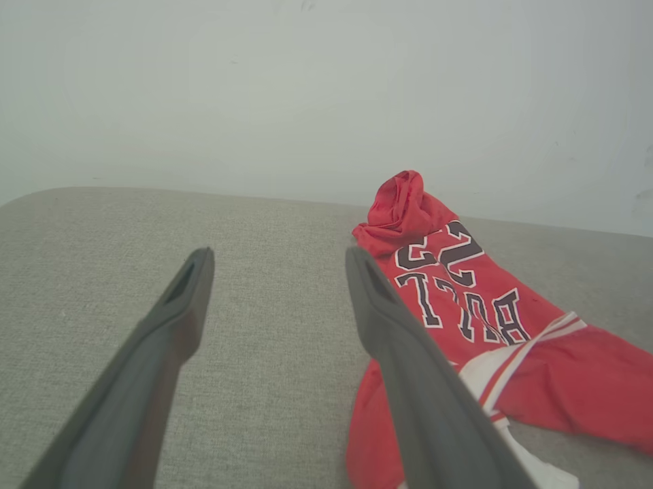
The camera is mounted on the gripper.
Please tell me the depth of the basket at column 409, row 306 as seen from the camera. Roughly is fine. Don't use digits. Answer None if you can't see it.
None
Let me know whether pixel column 312, row 85 is farther from the camera than 20 centimetres. (yes/no)
Yes.
Give the pixel coordinates of the jersey. Answer None if you can't see it.
column 572, row 388
